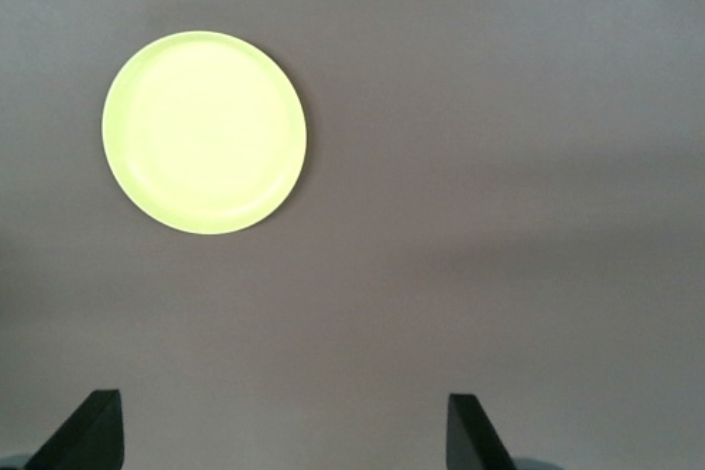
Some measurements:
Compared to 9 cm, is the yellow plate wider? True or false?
True
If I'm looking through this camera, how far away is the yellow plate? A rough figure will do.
About 51 cm
